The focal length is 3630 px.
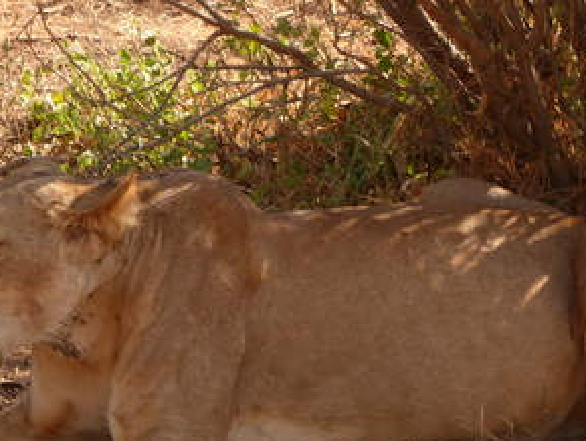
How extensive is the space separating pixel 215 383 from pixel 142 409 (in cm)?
21

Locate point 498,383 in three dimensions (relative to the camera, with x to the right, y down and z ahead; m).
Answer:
(0.54, 0.42, 9.46)

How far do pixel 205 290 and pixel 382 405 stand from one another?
1.95ft

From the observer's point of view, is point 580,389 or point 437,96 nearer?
point 580,389

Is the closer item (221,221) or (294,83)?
(221,221)

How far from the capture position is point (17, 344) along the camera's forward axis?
29.3ft

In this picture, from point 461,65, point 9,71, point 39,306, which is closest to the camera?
point 39,306

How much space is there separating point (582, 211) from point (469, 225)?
129cm

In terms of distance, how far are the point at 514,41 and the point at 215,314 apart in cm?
155

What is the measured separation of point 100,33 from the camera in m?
16.6

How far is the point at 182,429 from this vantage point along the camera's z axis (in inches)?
348

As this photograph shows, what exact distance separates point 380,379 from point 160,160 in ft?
9.56

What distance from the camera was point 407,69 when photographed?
12056mm

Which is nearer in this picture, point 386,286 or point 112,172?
point 386,286

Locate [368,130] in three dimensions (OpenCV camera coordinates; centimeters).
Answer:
(25, -30, 1203)

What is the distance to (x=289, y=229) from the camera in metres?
9.59

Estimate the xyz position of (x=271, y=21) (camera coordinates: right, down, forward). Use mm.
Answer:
(-96, -902, 16433)

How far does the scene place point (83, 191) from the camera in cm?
897

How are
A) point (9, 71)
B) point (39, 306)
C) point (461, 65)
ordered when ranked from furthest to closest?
point (9, 71) → point (461, 65) → point (39, 306)

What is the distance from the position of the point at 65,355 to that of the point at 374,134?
118 inches

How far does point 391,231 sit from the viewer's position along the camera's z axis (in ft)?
31.6

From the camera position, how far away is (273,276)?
30.9ft

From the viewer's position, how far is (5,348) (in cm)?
888
